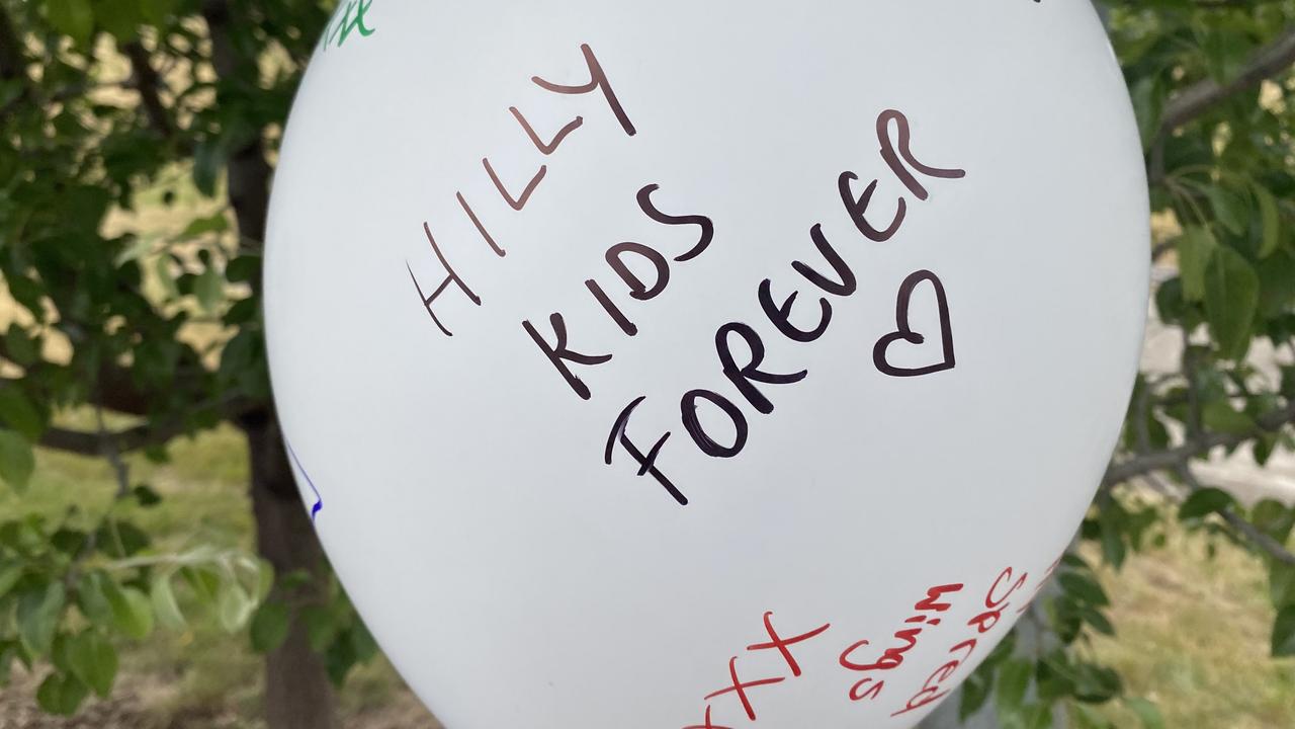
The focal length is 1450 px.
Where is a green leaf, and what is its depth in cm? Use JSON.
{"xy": [1230, 301], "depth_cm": 72.3}
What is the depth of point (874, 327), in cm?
52.4
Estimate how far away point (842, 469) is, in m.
0.531
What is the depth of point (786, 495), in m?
0.533
